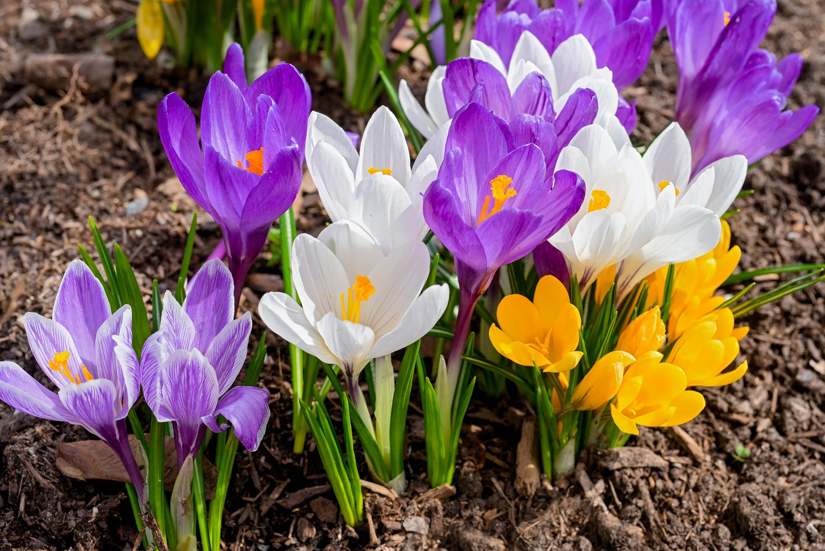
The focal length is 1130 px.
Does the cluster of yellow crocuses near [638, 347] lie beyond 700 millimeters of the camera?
No.
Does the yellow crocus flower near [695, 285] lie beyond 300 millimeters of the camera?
Yes.
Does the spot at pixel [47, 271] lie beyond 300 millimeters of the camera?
Yes.
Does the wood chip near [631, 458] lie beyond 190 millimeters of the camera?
Yes.
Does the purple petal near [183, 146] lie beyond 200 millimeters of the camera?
Yes.
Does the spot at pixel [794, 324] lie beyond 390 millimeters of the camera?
Yes.
